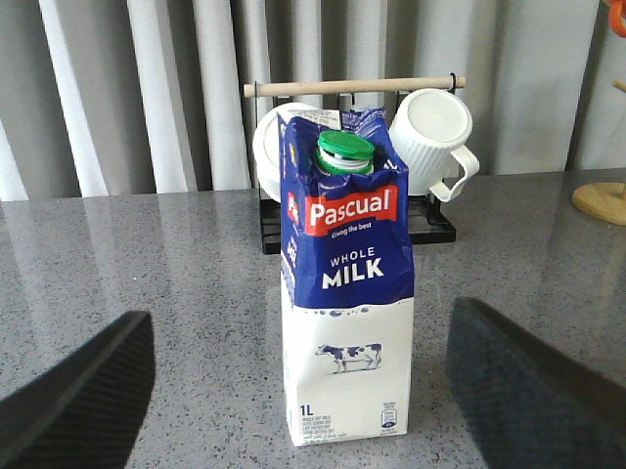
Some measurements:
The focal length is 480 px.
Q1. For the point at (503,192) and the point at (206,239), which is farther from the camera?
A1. point at (503,192)

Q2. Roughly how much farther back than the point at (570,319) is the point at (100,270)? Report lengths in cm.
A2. 9.0

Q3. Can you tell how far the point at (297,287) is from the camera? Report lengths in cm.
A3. 25.4

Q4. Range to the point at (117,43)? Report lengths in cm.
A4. 65.8

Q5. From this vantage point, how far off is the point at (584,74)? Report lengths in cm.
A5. 70.8

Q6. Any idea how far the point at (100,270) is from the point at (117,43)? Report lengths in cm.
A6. 32.7

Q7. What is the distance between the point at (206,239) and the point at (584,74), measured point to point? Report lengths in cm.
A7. 58.7

